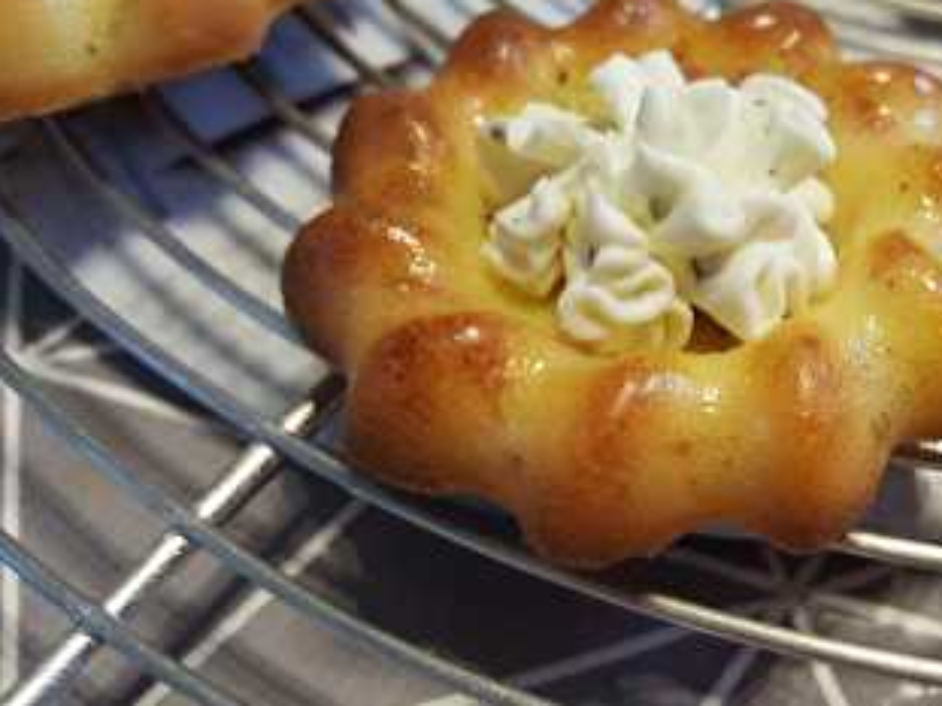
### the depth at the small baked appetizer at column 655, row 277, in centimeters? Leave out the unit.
23.0

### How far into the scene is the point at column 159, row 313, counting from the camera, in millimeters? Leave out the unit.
254

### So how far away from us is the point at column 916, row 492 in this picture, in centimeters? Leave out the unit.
24.5

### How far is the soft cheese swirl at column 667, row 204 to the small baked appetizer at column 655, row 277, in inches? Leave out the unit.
0.3

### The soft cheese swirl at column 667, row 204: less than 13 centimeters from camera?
no

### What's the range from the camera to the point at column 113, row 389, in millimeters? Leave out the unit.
248

